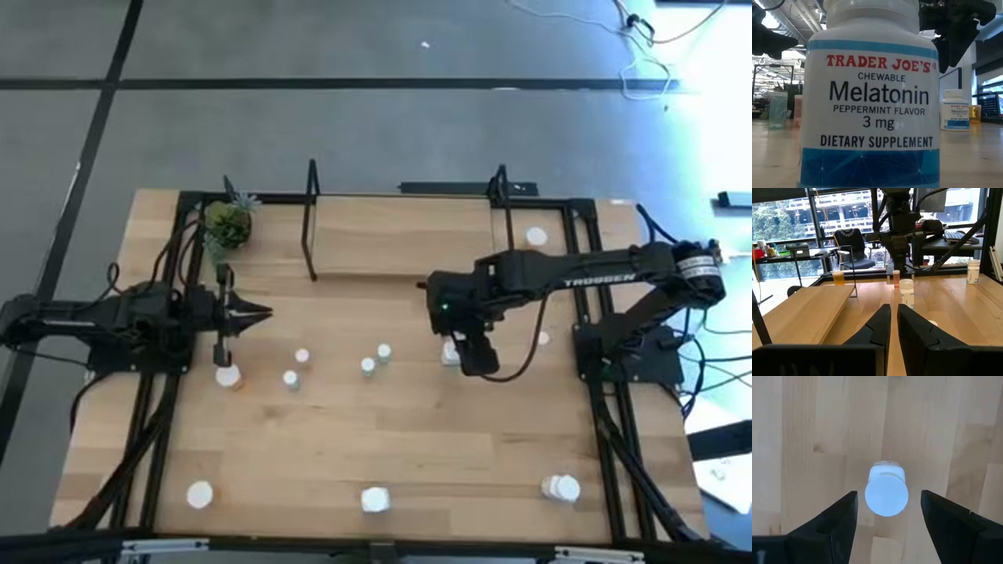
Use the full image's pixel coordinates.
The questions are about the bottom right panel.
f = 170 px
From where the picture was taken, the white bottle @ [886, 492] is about 0.152 m away.
